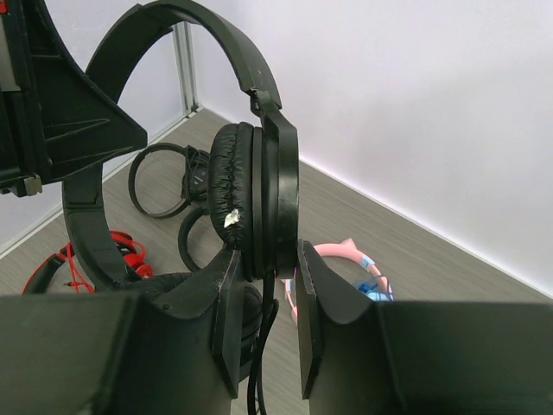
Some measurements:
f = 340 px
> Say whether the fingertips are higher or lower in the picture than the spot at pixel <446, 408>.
higher
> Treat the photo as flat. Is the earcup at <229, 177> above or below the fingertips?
above
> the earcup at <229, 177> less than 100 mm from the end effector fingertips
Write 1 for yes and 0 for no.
1
